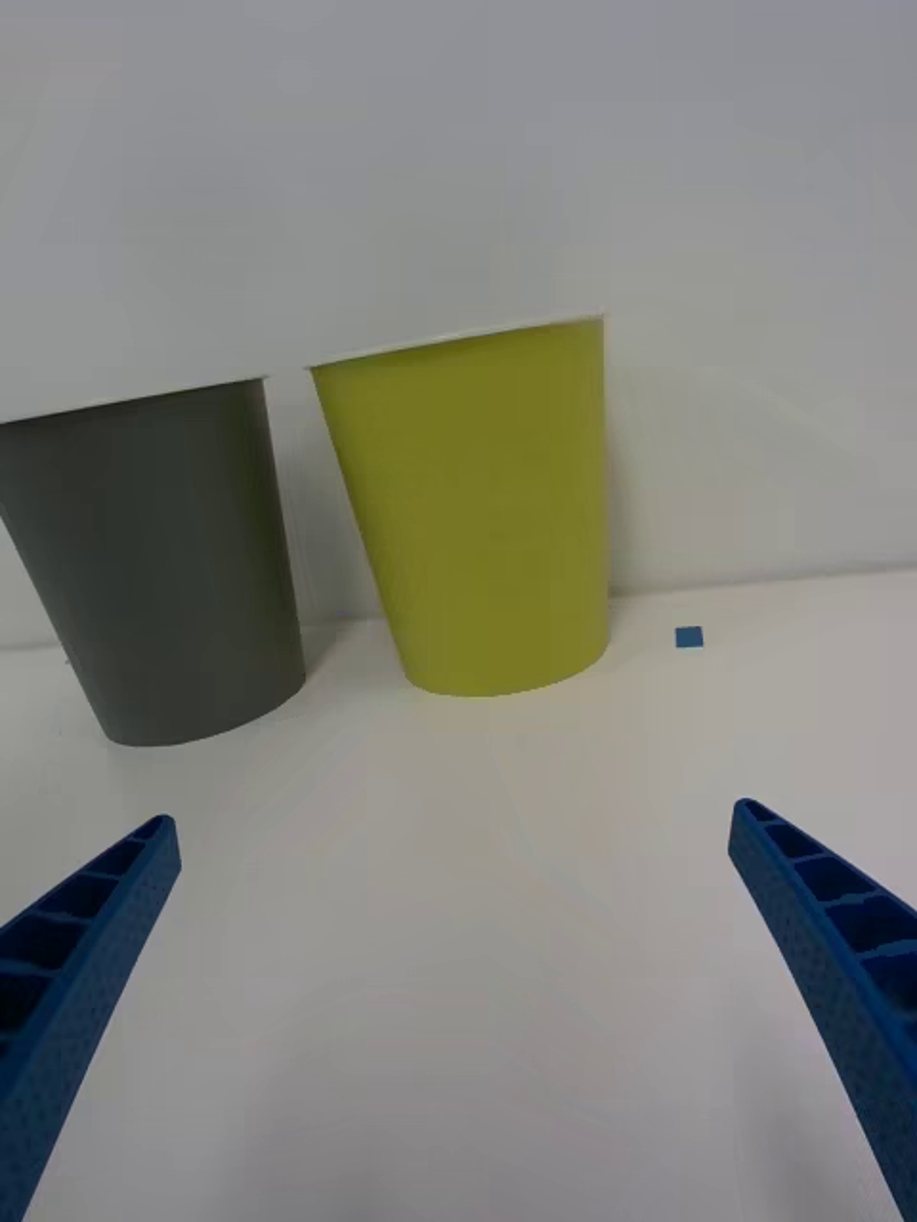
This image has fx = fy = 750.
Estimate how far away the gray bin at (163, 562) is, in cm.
49.2
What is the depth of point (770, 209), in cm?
52.5
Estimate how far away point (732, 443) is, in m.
0.596
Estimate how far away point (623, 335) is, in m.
0.577
